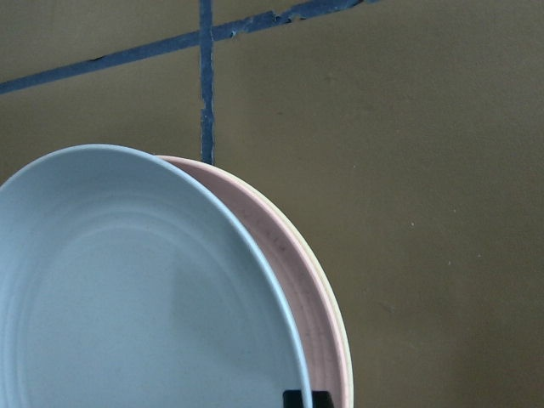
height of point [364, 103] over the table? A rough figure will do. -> about 0 in
